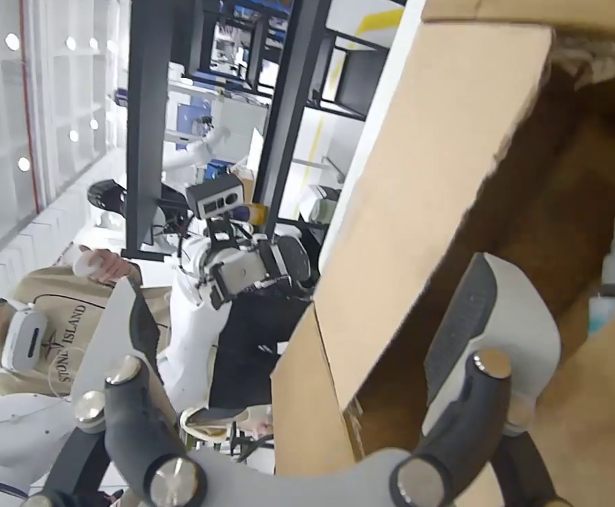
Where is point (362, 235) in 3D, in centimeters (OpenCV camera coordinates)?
(3.5, -1.0, 21.8)

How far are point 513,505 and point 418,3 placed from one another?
0.61m

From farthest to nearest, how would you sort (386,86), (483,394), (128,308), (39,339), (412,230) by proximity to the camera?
(39,339) → (386,86) → (412,230) → (128,308) → (483,394)

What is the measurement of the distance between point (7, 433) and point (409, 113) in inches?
25.33

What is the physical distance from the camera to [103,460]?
0.08m

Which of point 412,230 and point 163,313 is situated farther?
point 163,313

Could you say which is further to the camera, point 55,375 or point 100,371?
point 55,375

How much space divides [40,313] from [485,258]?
3.503 feet

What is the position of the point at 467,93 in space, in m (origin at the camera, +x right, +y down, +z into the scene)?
(0.072, -0.072, 0.145)

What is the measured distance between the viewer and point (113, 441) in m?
0.07

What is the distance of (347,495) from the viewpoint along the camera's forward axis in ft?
0.19

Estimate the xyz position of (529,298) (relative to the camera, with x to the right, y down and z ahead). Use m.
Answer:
(0.054, 0.012, 0.080)

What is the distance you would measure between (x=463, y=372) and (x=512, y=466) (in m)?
0.03

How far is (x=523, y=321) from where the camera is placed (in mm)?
77

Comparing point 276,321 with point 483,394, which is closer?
point 483,394

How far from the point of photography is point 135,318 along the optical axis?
0.315 feet

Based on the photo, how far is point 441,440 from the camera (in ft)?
0.21

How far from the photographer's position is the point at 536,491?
0.236 feet

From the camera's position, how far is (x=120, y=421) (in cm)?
6.8

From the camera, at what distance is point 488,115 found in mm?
133

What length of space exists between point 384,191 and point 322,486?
0.17 m

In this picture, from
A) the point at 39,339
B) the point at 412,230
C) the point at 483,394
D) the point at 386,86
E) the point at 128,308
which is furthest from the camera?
the point at 39,339

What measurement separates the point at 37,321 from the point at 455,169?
1023 millimetres
